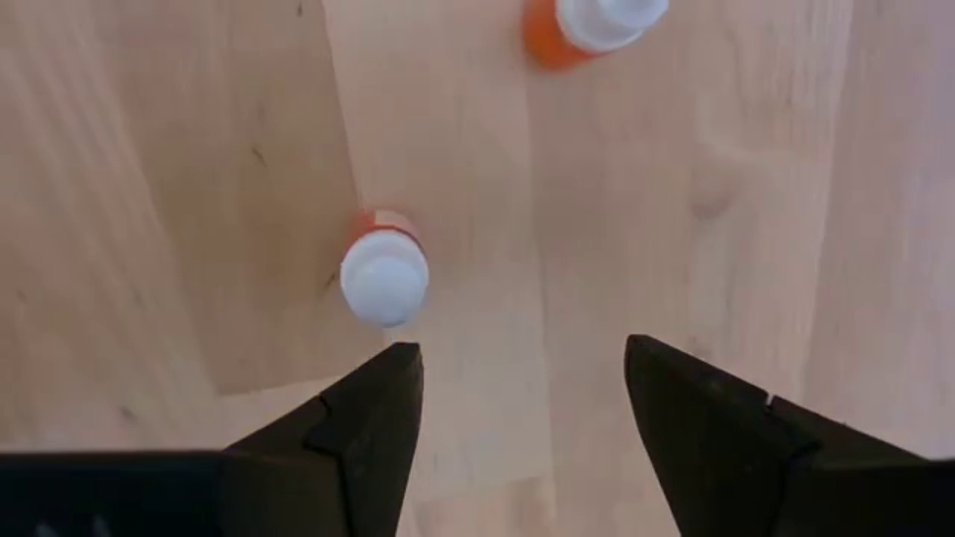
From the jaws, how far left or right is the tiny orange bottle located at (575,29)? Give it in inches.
0.3 inches to the right

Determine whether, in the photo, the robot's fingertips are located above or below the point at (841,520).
above

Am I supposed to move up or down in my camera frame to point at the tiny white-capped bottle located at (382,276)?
up

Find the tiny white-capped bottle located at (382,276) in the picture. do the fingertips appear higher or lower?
lower

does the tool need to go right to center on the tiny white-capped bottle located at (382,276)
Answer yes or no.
no

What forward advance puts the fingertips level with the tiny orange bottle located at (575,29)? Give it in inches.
0.3 inches

